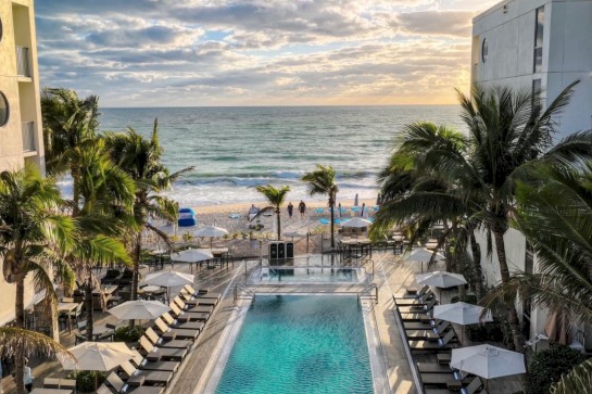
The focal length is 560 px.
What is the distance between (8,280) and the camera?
1105cm

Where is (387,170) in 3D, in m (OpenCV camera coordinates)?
(3.30, -0.94, 20.38)

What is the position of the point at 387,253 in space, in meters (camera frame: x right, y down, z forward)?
(4.35, 2.69, 26.91)

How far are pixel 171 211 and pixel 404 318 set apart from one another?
790 cm

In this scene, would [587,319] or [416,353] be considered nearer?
[587,319]

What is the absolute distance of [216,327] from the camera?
57.7 ft

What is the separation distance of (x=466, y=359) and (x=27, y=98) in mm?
15681

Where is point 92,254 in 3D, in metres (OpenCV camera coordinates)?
(-4.06, 1.15, 11.34)

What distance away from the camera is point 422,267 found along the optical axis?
2429 centimetres

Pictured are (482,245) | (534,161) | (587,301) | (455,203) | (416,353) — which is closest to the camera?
(587,301)

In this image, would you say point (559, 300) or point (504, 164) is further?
point (504, 164)

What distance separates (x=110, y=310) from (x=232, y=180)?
156 feet

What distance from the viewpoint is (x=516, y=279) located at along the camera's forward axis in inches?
342

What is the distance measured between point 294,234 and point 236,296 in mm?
8246

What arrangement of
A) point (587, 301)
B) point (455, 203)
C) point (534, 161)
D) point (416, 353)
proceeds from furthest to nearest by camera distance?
point (416, 353) → point (455, 203) → point (534, 161) → point (587, 301)

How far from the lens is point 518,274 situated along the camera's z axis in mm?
9110

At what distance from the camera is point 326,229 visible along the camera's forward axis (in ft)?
109

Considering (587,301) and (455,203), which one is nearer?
(587,301)

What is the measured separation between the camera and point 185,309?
18643mm

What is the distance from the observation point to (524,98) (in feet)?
40.2

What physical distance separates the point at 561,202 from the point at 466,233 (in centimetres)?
682

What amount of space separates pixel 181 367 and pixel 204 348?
4.17 ft

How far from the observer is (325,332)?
1714cm
